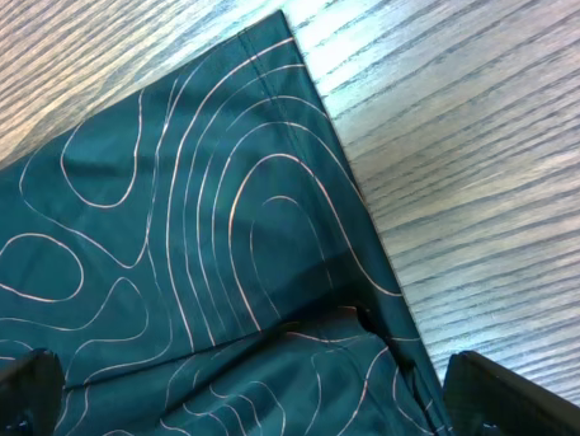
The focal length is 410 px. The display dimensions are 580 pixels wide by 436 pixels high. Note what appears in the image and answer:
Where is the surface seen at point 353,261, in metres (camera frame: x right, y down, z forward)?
(0.029, 0.020, 0.195)

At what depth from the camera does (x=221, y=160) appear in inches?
7.51

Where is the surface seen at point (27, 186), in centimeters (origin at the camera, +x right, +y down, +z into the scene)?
(-14.0, -1.7, 20.7)

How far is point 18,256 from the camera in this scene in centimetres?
21.8

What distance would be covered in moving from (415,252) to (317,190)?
0.052m

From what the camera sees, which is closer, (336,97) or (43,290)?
(336,97)

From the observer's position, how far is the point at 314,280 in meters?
0.199

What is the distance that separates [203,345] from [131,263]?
58mm

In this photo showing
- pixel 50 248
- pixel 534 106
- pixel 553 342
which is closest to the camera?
pixel 534 106

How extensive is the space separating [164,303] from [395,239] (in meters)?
0.121

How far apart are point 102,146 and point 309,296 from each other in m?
0.126

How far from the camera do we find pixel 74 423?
241 millimetres

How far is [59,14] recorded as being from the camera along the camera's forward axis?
0.600 feet

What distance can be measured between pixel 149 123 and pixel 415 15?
0.405ft

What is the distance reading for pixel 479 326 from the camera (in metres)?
0.195

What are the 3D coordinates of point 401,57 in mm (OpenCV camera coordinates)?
(45, -65, 171)

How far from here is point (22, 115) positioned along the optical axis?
0.197 meters

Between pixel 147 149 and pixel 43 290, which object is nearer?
pixel 147 149

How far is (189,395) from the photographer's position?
224 mm

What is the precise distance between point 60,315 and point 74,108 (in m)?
0.117

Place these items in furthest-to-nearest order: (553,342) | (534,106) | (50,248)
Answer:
(50,248)
(553,342)
(534,106)

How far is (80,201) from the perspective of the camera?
0.673 feet
